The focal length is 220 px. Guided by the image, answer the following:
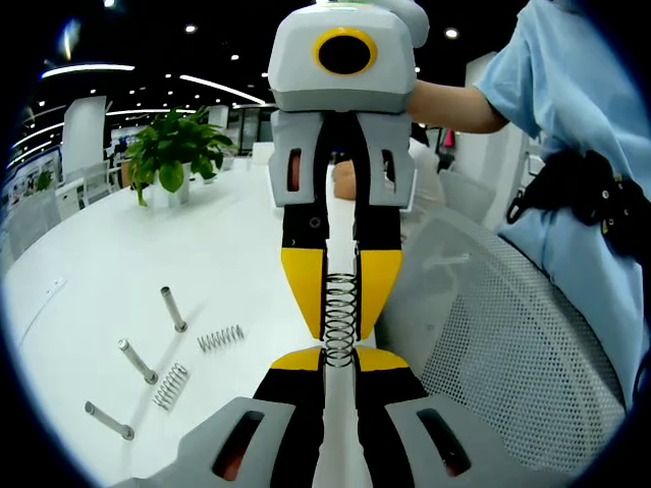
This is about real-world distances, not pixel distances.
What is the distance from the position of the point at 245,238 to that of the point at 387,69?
1.302 ft

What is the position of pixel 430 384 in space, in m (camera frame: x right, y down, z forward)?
(0.103, 0.139, 0.163)

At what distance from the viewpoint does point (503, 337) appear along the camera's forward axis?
5.10 inches

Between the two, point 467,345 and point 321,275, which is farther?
point 467,345

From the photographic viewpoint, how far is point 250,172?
3.523ft

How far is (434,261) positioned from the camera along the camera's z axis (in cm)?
24.5

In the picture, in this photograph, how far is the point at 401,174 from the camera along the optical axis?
4.21 inches

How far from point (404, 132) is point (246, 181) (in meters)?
0.886

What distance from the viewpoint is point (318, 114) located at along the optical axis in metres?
0.111

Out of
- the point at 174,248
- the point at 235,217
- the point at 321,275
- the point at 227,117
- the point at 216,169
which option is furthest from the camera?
the point at 227,117

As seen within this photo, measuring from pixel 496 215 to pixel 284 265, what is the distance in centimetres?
161.2

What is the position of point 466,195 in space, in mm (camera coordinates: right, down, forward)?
(781, -277, 1003)

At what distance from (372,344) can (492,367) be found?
13.6 centimetres

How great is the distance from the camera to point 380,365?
8.1 centimetres

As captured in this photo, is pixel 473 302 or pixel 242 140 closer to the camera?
pixel 473 302

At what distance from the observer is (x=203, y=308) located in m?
0.239

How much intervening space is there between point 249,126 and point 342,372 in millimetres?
6388

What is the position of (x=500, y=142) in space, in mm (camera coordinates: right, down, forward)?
(1362, -812, 1138)

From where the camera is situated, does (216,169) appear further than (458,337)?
Yes

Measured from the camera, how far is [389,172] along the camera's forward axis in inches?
4.29

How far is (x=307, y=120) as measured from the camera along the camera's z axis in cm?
11.1

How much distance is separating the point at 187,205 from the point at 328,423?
0.657 m

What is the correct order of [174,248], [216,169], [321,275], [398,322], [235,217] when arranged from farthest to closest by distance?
[216,169] > [235,217] > [174,248] > [398,322] > [321,275]
